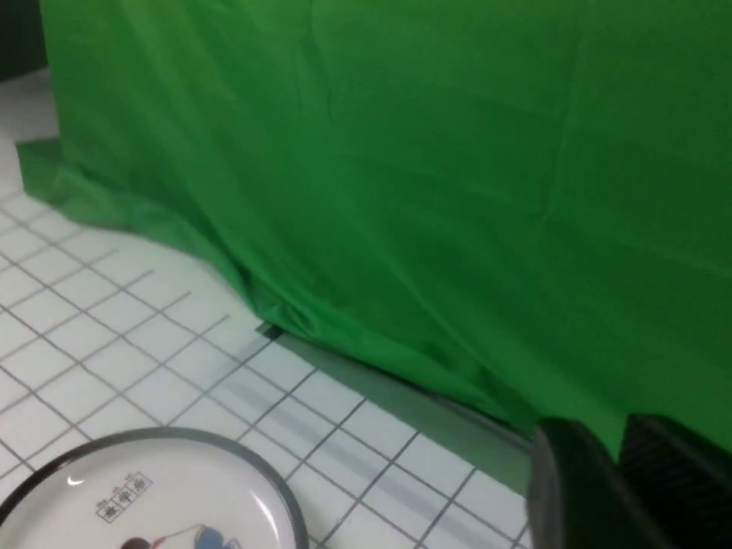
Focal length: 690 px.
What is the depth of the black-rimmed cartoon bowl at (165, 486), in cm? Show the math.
Actual size ≈ 16.2 cm
Edges: (17, 488), (288, 488)
Size in pixels = 288 − 17 = 271 px
Depth = focal length × actual size / size in pixels = 690 × 16.2 / 271 = 41.2 cm
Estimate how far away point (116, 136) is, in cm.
65.0
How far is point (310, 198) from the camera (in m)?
0.545
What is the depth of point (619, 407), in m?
0.468
